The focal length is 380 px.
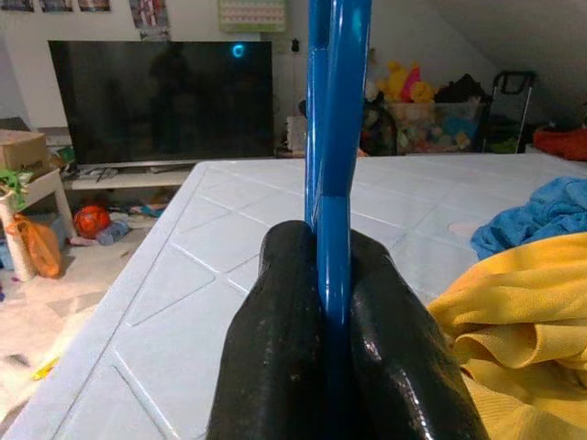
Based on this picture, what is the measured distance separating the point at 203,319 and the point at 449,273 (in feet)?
0.780

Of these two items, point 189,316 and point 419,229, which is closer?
point 189,316

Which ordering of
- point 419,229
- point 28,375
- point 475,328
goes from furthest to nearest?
point 28,375
point 419,229
point 475,328

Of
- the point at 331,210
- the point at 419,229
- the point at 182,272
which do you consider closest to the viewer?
the point at 331,210

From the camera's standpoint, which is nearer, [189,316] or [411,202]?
[189,316]

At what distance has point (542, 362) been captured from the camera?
0.656 ft

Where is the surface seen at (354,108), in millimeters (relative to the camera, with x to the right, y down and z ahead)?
(10, -20, 67)

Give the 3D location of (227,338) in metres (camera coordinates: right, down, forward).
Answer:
(-0.012, 0.021, 0.065)

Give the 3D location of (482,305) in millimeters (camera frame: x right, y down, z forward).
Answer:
(98, 46, 196)

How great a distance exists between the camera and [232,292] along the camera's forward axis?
333mm

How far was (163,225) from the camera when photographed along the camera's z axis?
0.481 metres

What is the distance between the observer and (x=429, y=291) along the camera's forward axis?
0.339m

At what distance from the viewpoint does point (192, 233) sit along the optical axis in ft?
1.490

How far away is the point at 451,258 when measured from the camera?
0.396 m

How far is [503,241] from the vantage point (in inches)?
14.43

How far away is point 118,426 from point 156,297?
0.130 m

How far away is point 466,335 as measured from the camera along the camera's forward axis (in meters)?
0.195

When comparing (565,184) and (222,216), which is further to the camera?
(222,216)

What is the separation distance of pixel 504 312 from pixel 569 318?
2.7 cm

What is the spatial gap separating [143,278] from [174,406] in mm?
165

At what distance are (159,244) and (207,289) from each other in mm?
123

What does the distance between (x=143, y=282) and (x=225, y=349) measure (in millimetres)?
316

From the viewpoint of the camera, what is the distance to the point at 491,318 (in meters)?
0.193
